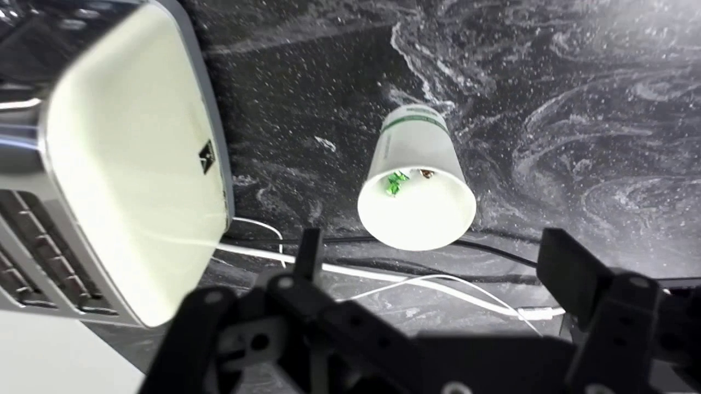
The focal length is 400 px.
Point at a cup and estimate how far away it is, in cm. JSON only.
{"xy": [414, 146], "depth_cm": 30.3}
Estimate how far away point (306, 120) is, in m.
0.39
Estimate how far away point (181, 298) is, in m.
0.37
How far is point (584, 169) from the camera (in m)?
0.40
